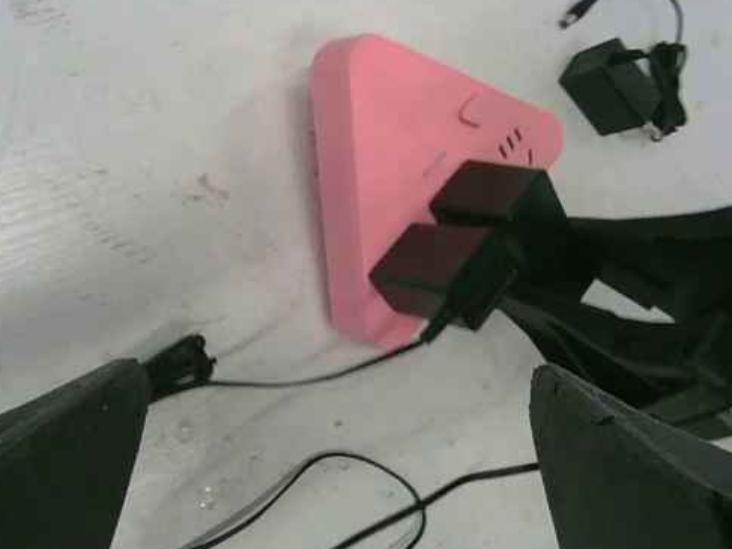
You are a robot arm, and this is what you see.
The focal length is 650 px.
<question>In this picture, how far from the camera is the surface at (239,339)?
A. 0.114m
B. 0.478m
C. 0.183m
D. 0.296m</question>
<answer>D</answer>
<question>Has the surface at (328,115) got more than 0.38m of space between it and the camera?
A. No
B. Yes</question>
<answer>A</answer>
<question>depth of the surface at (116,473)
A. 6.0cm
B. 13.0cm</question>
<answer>B</answer>
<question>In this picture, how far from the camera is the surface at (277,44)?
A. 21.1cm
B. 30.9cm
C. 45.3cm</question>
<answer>B</answer>
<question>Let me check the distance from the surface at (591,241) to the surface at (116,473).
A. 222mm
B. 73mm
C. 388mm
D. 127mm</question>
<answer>A</answer>
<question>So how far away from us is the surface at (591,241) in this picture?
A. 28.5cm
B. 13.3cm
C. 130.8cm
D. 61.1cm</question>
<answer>A</answer>
